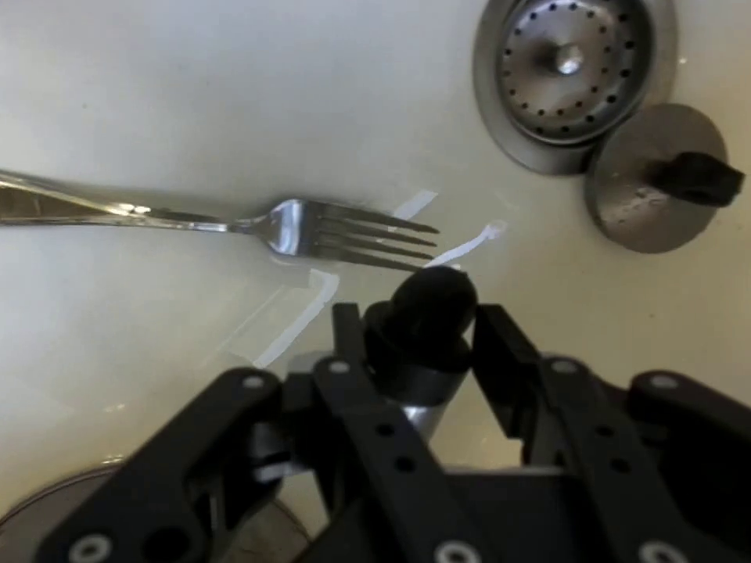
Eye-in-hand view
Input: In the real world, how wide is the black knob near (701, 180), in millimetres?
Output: 22
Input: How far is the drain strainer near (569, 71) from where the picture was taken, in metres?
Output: 0.278
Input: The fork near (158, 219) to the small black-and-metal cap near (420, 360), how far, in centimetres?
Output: 13.6
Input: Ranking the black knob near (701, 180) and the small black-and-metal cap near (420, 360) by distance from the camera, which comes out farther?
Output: black knob
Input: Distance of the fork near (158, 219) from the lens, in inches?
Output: 9.6
